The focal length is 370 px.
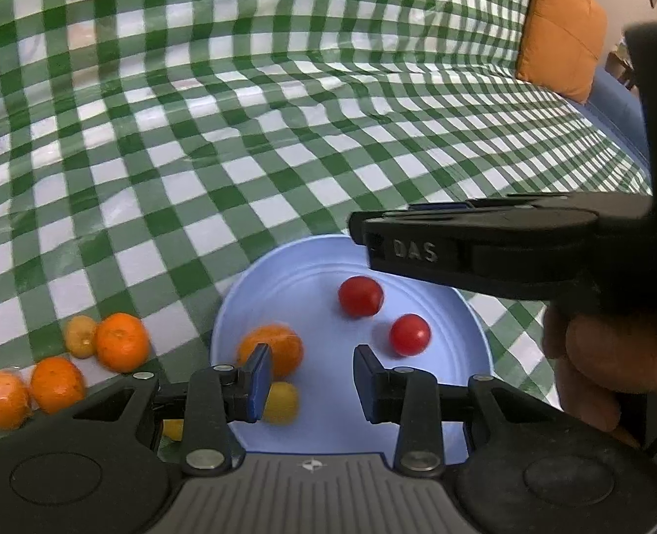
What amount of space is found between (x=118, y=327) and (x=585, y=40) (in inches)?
53.43

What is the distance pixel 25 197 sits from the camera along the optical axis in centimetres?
24.2

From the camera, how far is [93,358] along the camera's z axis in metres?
0.202

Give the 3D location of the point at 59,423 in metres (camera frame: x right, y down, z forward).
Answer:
(-0.059, 0.035, 0.059)

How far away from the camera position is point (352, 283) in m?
0.263

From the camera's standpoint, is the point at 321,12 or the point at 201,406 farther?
the point at 321,12

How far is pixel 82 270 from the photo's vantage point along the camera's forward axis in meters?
0.231

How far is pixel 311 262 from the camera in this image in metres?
0.275

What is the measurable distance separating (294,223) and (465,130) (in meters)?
0.362

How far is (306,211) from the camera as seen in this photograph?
0.320 m

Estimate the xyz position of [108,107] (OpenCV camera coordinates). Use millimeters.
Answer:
(-246, -180, 328)

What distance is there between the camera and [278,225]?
302 mm

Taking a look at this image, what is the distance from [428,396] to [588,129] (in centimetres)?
110.7

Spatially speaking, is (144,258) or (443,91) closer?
(144,258)

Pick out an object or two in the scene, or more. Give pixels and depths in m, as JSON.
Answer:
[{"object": "orange cushion", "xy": [560, 24], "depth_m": 0.721}, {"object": "small yellow fruit", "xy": [282, 402], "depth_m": 0.200}, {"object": "light blue plate", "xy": [304, 275], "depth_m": 0.273}]

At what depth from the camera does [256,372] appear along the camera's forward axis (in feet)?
0.347

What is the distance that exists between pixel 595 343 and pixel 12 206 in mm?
400

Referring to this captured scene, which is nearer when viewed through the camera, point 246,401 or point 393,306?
point 246,401
